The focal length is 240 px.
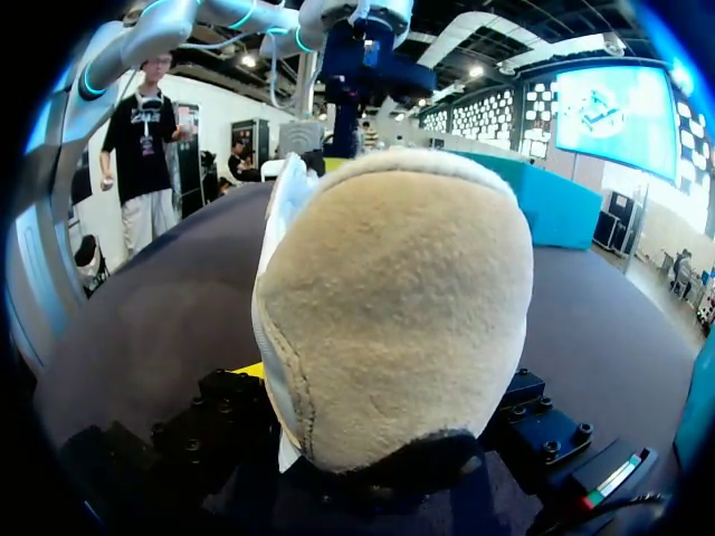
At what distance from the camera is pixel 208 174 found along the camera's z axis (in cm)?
249.4

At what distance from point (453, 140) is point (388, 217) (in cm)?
673.5

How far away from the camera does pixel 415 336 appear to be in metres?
0.04

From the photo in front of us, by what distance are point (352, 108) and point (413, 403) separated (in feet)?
0.77

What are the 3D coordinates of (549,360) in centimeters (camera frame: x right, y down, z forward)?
(13.9, 6.7, 13.8)

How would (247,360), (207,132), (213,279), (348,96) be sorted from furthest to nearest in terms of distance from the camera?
1. (207,132)
2. (213,279)
3. (348,96)
4. (247,360)

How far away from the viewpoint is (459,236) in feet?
0.15

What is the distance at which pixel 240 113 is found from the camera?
11.489ft

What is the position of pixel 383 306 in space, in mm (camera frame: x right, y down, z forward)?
(2, 6, 45)

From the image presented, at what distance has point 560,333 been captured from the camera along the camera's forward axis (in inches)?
6.45

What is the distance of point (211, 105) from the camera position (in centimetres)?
246.2

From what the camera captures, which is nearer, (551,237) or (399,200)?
(399,200)

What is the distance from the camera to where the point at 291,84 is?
420.0cm

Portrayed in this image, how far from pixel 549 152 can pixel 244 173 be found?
6.29 metres

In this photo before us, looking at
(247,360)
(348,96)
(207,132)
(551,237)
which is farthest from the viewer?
(207,132)

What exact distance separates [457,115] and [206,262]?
749.7 cm

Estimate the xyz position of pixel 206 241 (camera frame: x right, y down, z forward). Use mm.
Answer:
(-253, -50, 290)

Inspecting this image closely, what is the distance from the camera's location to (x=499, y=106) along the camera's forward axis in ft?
14.50

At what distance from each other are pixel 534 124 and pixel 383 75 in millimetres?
6378

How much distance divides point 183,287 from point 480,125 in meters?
7.16

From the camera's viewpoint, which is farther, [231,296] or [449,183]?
[231,296]

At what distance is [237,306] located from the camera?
0.18 m
